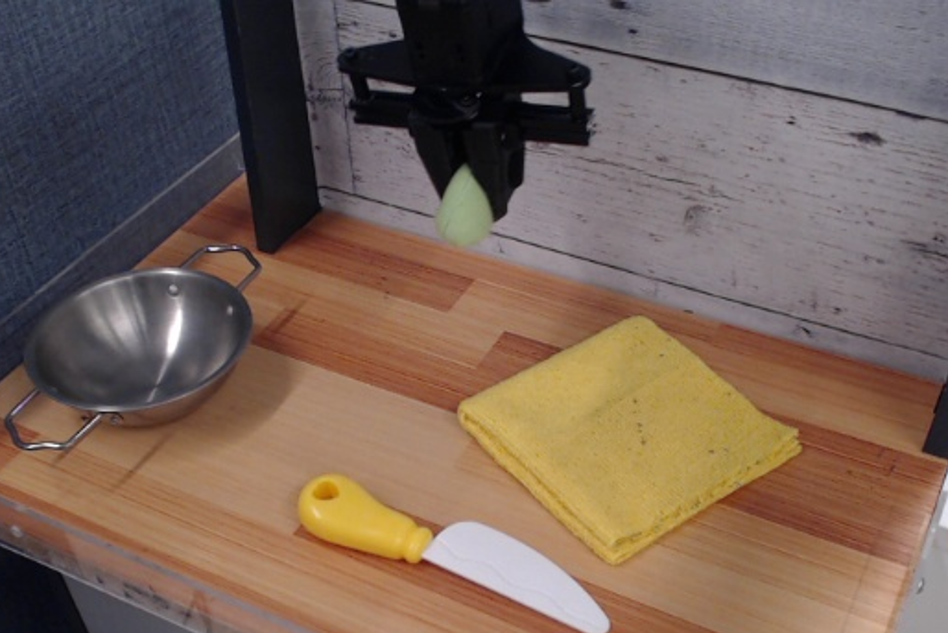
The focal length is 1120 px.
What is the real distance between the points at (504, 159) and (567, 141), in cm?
2.5
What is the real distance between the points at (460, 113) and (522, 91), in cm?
3.5
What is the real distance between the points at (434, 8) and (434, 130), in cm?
5.4
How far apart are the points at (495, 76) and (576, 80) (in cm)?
3.1
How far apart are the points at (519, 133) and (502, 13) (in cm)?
4.4
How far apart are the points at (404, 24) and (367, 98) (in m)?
0.05
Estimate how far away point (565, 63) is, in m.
0.41
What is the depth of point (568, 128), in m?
0.42
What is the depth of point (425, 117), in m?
0.43
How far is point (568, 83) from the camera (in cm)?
40.7
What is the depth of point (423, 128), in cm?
43.7
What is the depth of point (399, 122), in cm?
45.3
